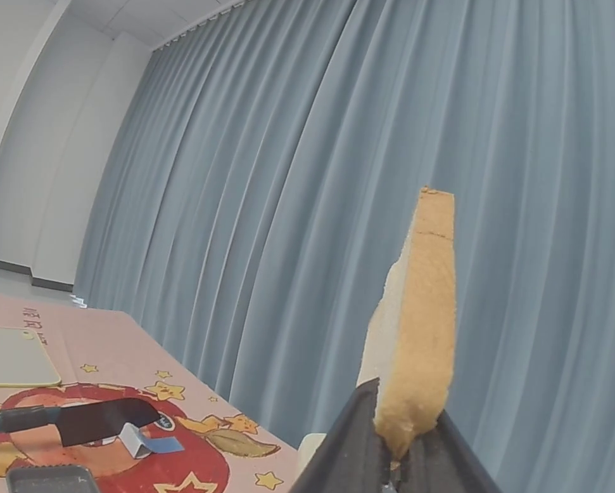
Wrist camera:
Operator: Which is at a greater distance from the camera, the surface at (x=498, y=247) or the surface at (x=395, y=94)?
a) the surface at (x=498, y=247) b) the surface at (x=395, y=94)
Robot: b
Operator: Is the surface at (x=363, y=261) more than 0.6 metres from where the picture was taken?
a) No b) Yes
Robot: b
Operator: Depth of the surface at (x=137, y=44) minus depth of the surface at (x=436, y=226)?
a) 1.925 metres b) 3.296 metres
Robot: b
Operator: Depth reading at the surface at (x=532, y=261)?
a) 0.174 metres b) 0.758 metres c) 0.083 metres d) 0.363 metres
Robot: b
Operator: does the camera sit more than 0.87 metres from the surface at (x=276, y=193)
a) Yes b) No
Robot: a
